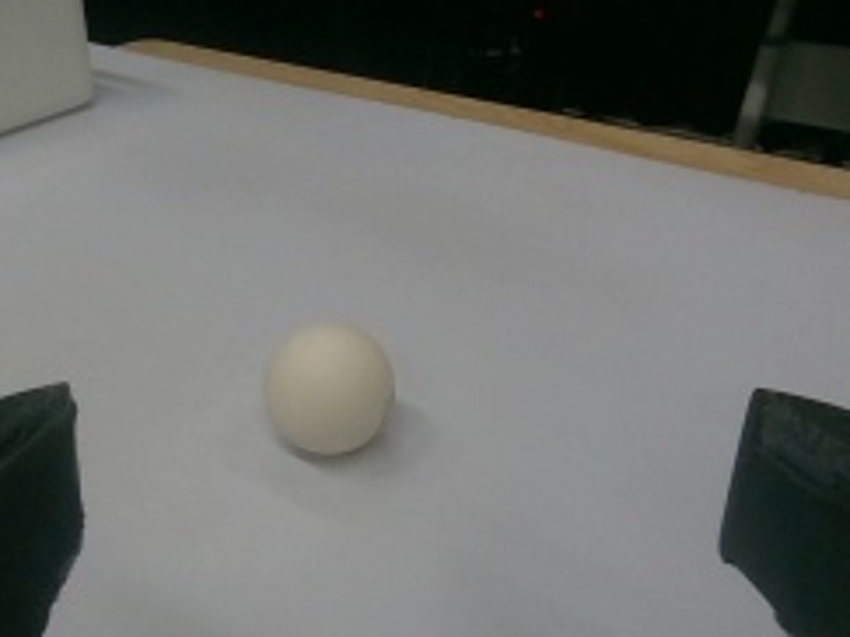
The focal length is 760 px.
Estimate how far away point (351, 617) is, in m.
0.19
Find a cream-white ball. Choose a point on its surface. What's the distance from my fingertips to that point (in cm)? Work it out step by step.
Where the fingertips would meet: at (384, 428), depth ≈ 11.2 cm
Cream-white ball: at (327, 383), depth ≈ 21.6 cm
Forward = object depth − fingertip depth = 21.6 − 11.2 = 10.4 cm
Right of the fingertips ≈ -0.8 cm
Down from the fingertips ≈ -0.7 cm
Total distance = √(forward² + right² + down²) = √(10.4² + (-0.8)² + (-0.7)²) = 10.5 cm
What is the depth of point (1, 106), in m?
0.46
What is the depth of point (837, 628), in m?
0.07
